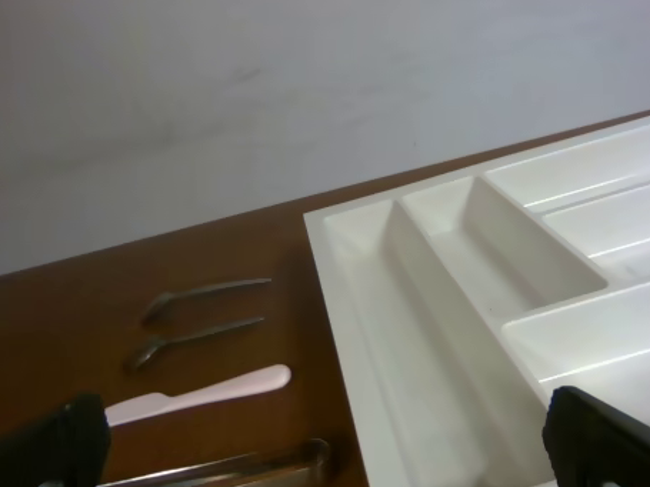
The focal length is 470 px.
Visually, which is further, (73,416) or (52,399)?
(52,399)

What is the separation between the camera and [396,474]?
7.56 inches

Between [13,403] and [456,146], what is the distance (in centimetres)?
55.4

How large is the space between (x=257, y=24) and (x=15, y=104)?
0.29 meters

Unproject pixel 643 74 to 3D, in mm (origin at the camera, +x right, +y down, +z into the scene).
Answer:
(405, -214, 581)

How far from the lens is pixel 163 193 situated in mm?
603

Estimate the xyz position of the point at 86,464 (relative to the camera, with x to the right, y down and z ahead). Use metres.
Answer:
(-0.045, 0.042, 0.087)

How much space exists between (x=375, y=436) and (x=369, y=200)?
27.2 cm

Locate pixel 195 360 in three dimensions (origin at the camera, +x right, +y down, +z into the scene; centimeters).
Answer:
(-10.8, 9.7, 38.4)

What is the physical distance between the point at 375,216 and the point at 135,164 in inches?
12.70

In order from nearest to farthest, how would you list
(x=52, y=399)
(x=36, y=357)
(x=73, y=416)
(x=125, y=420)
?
(x=73, y=416) < (x=125, y=420) < (x=52, y=399) < (x=36, y=357)

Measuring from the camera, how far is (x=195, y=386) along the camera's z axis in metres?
0.36

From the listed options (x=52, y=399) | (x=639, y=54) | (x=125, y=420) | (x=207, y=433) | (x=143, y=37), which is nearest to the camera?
(x=207, y=433)

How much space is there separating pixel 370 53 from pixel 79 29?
0.32 meters

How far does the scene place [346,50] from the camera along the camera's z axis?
53.6 cm

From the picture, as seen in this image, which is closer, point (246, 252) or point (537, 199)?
point (537, 199)

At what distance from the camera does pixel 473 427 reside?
274mm

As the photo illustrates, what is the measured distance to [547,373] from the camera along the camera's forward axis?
286 mm

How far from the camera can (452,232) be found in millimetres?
459

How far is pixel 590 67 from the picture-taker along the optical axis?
0.57 m

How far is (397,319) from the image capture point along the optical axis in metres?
0.37

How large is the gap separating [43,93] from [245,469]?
1.582ft

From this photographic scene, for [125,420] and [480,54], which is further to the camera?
[480,54]
